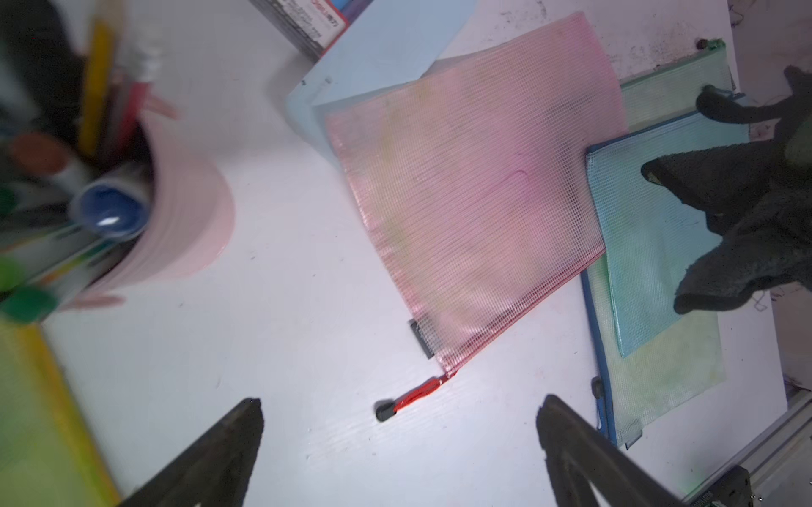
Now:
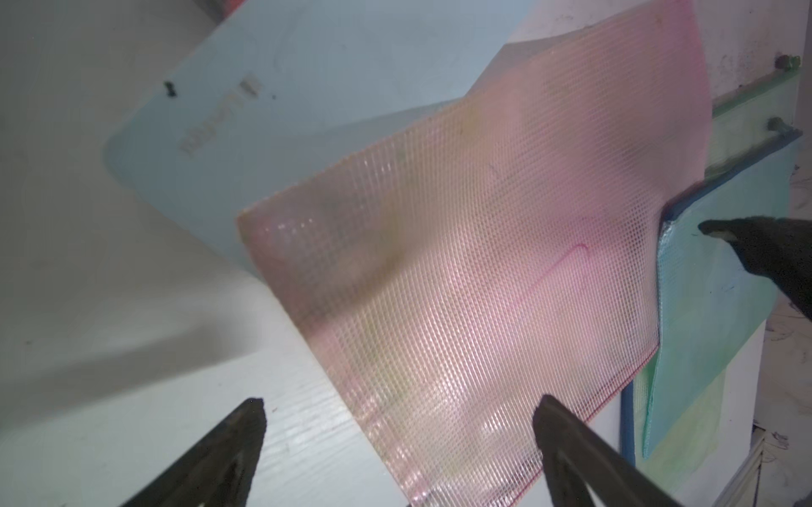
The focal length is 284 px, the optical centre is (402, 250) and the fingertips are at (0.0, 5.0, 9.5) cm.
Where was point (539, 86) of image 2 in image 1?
[472, 76]
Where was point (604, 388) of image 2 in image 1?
[558, 274]
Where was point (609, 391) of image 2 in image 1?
[563, 276]
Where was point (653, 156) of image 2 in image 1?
[571, 115]
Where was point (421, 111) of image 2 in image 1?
[396, 86]
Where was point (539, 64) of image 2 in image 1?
[469, 64]
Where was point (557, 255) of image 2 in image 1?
[502, 176]
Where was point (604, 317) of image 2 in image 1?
[549, 222]
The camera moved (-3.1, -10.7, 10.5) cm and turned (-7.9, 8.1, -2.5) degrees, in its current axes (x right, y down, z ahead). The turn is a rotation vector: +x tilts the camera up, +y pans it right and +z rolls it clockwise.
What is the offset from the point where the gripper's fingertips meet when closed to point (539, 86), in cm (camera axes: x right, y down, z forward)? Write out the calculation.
In image 1: (472, 76)
Lens distortion: small
Without the rotation = (472, 76) rotated by (7.9, -8.1, 2.5) degrees = (444, 26)
Parallax in x = 444 - 539 = -95 px
Pixels from centre = 444 - 402 = 42 px
Depth = (focal length * move right - pixels from centre * move ahead) / parallax = (284 * (-3.1) - 42 * 10.5) / (-95) = (-880.4 - 441) / (-95) = -1321.4 / (-95) = 13.9 cm
Right of the camera: about 6.8 cm
Down from the camera: about -7.5 cm
From the fingertips = (right, down, depth) - fingertips = (6.8, -7.5, 13.9) - (0.0, 5.0, 9.5) = (6.8, -12.5, 4.4) cm
Would closing now pinch that exact spot? no
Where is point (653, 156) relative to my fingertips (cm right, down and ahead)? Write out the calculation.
In image 1: (571, 115)
Lens distortion: small
Without the rotation = (571, 115) rotated by (7.9, -8.1, 2.5) degrees = (537, 83)
Parallax in x = 537 - 653 = -116 px
Pixels from centre = 537 - 402 = 135 px
Depth = (focal length * move right - pixels from centre * move ahead) / parallax = (284 * (-3.1) - 135 * 10.5) / (-116) = (-880.4 - 1417.5) / (-116) = -2297.9 / (-116) = 19.8 cm
Right of the camera: about 17.6 cm
Down from the camera: about -6.1 cm
From the fingertips = (right, down, depth) - fingertips = (17.6, -6.1, 19.8) - (0.0, 5.0, 9.5) = (17.6, -11.1, 10.3) cm
Would closing now pinch that exact spot? no
